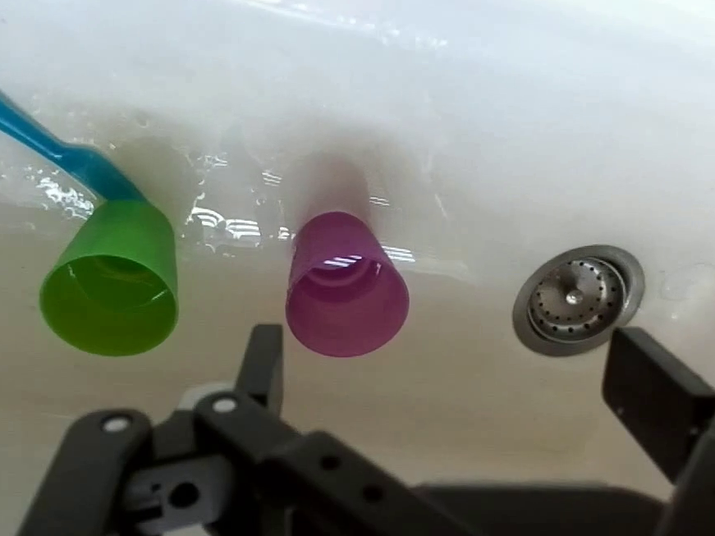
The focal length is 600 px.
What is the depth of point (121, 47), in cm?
36.1
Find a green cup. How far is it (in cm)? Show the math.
Location: (110, 285)
Endpoints: (104, 203), (110, 355)
Size in the image = √((110 − 104)² + (355 − 203)²) = 152 px
Actual size ≈ 9.9 cm
Depth = focal length × actual size ÷ size in the image = 600 × 9.9 ÷ 152 = 39.1 cm
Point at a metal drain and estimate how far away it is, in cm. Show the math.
Location: (580, 295)
Endpoints: (526, 345), (629, 254)
Size in the image = √((629 − 526)² + (345 − 254)²) = 137 px
Actual size ≈ 10.9 cm
Depth = focal length × actual size ÷ size in the image = 600 × 10.9 ÷ 137 = 47.7 cm
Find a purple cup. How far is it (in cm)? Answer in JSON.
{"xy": [346, 289], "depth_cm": 41.9}
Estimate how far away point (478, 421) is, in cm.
55.7
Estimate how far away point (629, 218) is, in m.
0.455
